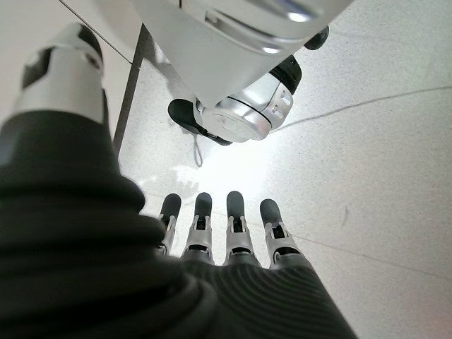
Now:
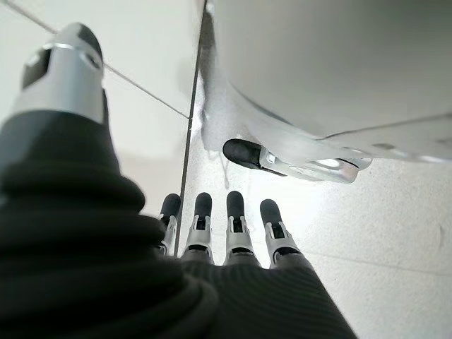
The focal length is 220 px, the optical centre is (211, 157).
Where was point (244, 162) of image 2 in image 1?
[188, 125]
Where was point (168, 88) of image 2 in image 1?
[102, 14]
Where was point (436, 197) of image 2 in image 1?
[348, 183]
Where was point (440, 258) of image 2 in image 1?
[340, 234]
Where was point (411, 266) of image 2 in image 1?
[316, 239]
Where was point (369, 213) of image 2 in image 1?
[291, 189]
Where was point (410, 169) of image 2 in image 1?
[333, 155]
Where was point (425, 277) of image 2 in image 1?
[325, 250]
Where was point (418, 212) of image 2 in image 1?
[331, 194]
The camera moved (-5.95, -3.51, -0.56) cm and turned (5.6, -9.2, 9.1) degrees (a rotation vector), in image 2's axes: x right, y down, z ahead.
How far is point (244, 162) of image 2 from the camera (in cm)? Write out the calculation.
In image 1: (188, 125)
Lens distortion: small
Corrected for the turn = (188, 125) rotated by (-5.6, 9.2, -9.1) degrees = (220, 148)
Shift in x = 220 − 244 = -24 px
Pixels from centre = 220 − 211 = 9 px
Depth = (focal length × move right − pixels from centre × move ahead) ÷ shift = (220 × (-5.95) − 9 × (-0.56)) ÷ (-24) = (-1309 − (-5.04)) ÷ (-24) = -1303.96 ÷ (-24) = 54.3 cm
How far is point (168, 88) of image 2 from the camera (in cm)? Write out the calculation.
In image 1: (102, 14)
Lens distortion: too large to triangulate
Depth ≈ 39.1 cm
